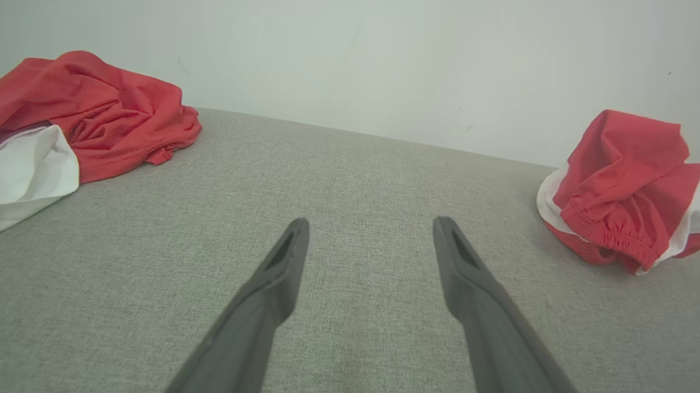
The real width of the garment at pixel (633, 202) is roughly 141 mm.
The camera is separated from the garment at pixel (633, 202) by 271 mm.
